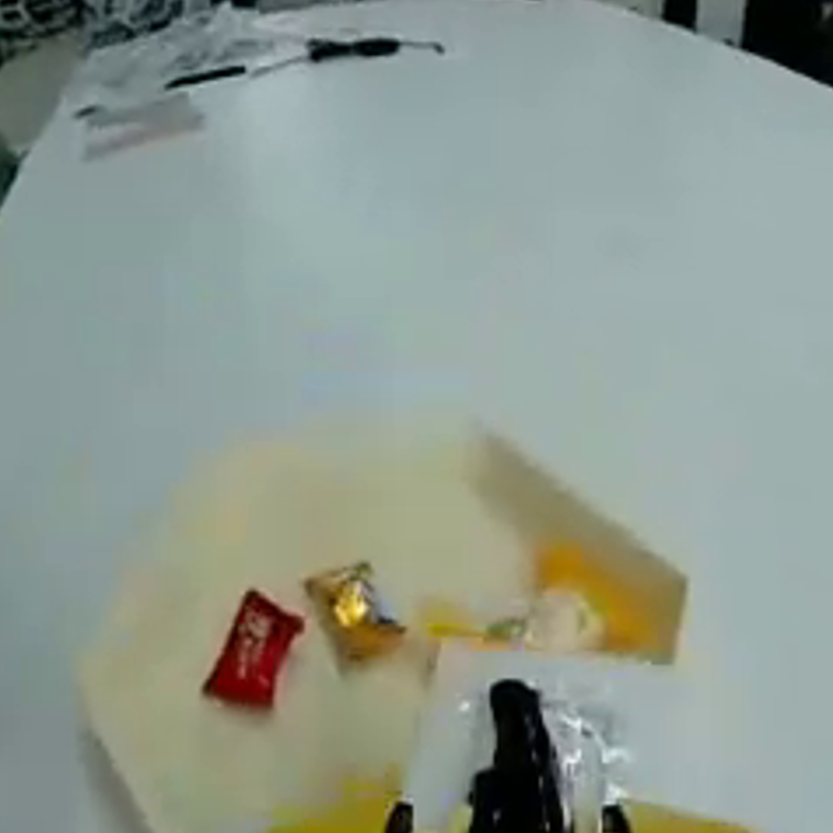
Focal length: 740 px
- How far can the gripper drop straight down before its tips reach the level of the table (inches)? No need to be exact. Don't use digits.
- five inches
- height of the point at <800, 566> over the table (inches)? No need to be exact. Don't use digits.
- zero inches
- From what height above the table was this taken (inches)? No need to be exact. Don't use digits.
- ten inches
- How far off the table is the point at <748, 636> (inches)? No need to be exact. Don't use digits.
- zero inches
